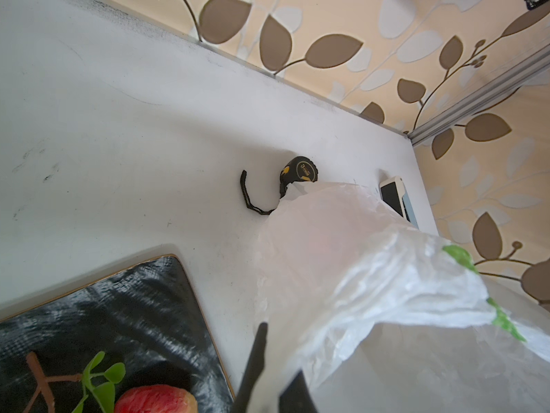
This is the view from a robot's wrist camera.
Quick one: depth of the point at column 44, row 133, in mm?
About 256 millimeters from the camera.
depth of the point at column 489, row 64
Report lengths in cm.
53.4 centimeters from the camera.
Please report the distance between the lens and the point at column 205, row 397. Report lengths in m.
The point at column 205, row 397 sits about 0.239 meters away.
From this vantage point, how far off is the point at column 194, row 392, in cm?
Somewhere near 23.7 centimeters.
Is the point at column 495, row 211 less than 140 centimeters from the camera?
Yes.
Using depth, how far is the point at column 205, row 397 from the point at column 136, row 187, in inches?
roughly 9.2 inches
